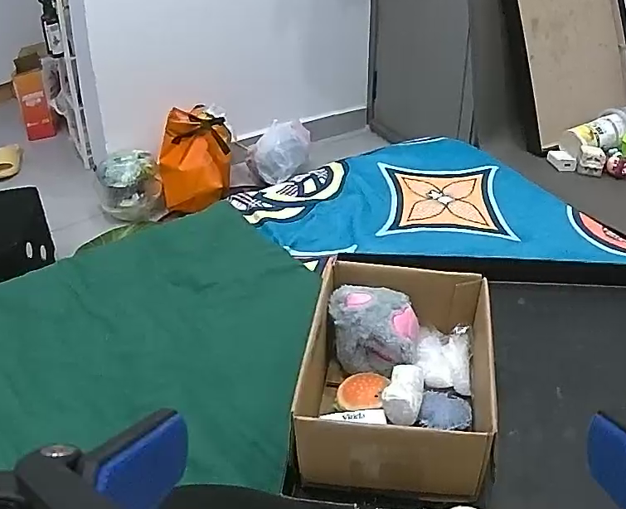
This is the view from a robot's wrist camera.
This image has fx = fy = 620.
Give me the range from the camera to pixel (237,356). Measure in mm. Leave out the unit.
=> 658
What depth would a depth sensor at the camera report for pixel (208,228) in mm? Leave out the unit.
=> 854
Tell me the distance from the camera to pixel (355,385). Measure in mm. Leave out the unit.
=> 554
In three-dimensional space, how far apart are pixel (355,385) and pixel (256,453) in mm? Leave out the unit.
=> 112
Give me the range from the camera to pixel (256,453). Measure in mm. Leave out the unit.
=> 551
State how much farther from the camera pixel (602,101) is than pixel (21,380). Measure in mm. Leave out the unit.
=> 510
